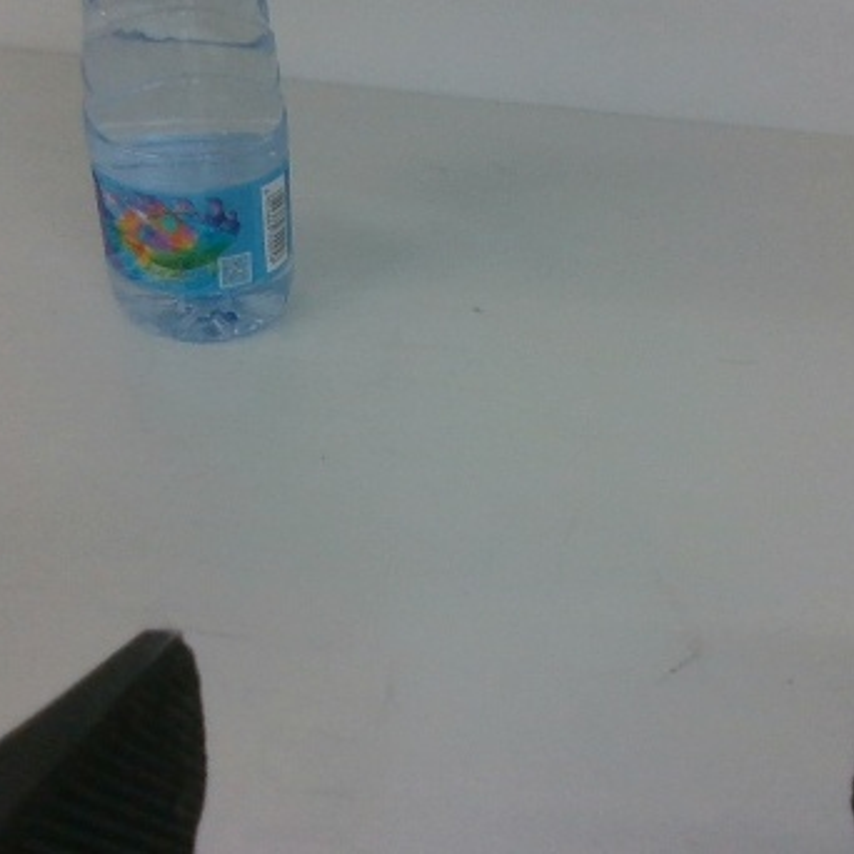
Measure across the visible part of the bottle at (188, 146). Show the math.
Real size ≈ 6.2 cm
Edges: (92, 151), (286, 142)
Apparent size = sqrt((286 - 92)^2 + (151 - 142)^2) = 194 px
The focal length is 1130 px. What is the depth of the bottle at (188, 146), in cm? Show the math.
Distance = focal length * real size / apparent size = 1130 * 6.2 / 194 = 36.1 cm
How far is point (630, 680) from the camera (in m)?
0.298
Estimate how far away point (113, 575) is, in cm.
31.3
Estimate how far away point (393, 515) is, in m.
0.341
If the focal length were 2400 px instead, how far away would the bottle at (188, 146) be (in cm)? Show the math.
Distance = focal length * real size / apparent size = 2400 * 6.2 / 194 = 76.7 cm
